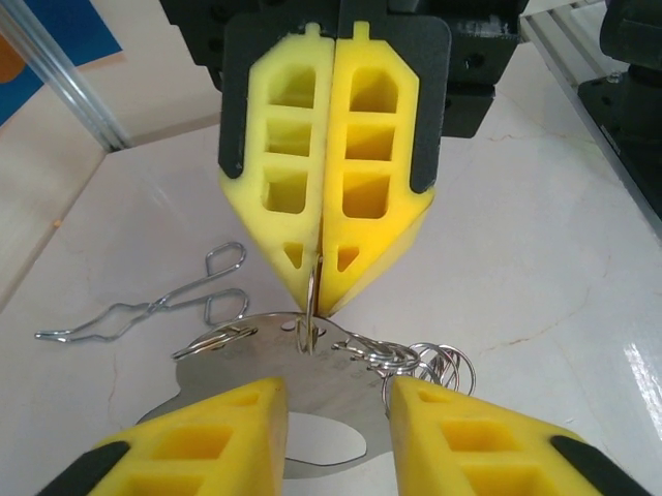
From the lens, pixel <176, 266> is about 46.2 cm away.
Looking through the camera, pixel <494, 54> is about 11.9 cm away.
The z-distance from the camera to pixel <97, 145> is 75.5 cm.
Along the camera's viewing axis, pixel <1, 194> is 57.2 cm out.
